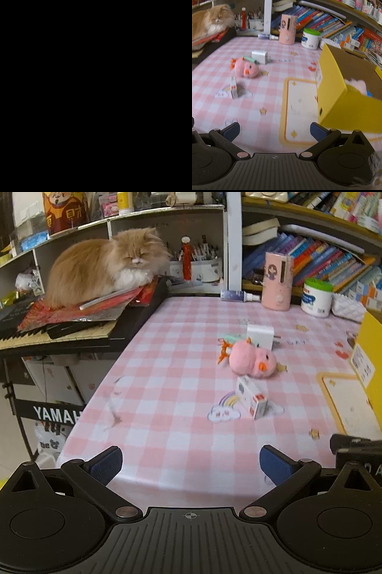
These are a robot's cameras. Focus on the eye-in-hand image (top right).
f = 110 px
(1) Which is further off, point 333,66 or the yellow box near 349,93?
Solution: Point 333,66, by depth.
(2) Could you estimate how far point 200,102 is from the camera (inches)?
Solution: Looks like 9.0 inches.
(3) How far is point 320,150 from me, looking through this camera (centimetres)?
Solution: That's 6.2 centimetres.
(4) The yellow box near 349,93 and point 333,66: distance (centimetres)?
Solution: About 8.7 centimetres apart.
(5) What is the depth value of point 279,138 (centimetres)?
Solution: The depth is 21.0 centimetres.
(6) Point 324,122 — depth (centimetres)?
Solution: Estimated at 22.8 centimetres.
